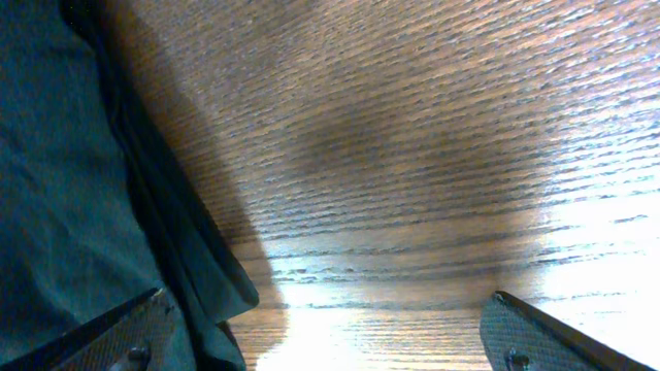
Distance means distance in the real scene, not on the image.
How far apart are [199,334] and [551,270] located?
13.6 centimetres

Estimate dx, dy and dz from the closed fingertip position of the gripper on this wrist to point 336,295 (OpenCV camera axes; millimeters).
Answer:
(4, 4, 22)

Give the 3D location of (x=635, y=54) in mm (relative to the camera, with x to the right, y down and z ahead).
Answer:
(69, -29, 74)

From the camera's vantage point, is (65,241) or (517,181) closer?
(517,181)

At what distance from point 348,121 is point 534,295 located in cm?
7.3

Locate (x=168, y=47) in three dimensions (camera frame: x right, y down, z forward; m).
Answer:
(-0.058, -0.050, 0.121)

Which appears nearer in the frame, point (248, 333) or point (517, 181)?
point (517, 181)

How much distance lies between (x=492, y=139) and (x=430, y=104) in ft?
0.062

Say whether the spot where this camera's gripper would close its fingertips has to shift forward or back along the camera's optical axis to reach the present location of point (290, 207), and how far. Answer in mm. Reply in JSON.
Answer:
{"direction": "forward", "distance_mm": 21}

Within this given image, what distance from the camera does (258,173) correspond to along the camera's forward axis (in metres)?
0.118

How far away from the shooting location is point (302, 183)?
0.112 metres

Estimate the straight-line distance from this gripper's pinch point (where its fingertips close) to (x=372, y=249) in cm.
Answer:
2.4

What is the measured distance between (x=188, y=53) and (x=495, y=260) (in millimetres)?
121

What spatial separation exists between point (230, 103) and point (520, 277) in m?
0.106

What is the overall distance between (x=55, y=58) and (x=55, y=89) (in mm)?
12

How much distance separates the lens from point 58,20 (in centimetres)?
13.0

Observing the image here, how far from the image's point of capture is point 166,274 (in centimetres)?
14.2

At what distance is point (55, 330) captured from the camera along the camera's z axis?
0.181 metres

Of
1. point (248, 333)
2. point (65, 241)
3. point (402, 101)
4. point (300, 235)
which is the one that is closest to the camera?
point (402, 101)

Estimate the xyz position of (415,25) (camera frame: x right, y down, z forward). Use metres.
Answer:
(0.024, -0.043, 0.089)

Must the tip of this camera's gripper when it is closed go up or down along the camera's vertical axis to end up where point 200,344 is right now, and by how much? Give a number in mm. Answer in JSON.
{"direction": "down", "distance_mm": 36}

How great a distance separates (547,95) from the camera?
82 mm

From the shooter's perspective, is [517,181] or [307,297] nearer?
[517,181]

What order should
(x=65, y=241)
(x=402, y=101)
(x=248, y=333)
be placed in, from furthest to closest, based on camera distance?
(x=65, y=241) → (x=248, y=333) → (x=402, y=101)

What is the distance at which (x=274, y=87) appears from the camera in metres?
0.108

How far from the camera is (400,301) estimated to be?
0.356ft

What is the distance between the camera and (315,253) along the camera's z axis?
0.382 ft
